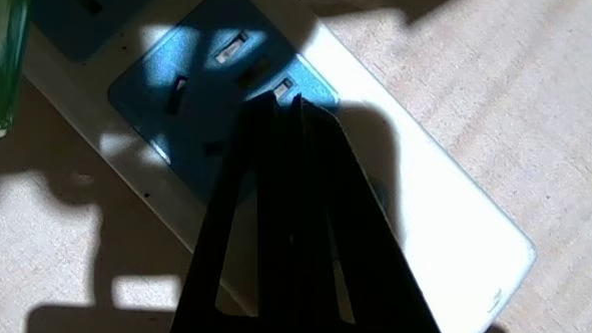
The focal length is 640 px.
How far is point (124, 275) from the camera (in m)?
0.167
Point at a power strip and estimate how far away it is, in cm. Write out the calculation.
Position in the image: (443, 222)
Edges: (145, 202), (326, 29)
Size in pixels = sqrt((326 - 145)^2 + (202 - 29)^2) = 250 px
Physical size: about 5.2 cm
Distance from the camera = focal length * physical size / size in pixels = 640 * 5.2 / 250 = 13.3 cm
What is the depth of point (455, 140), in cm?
17.3
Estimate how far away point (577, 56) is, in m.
0.174
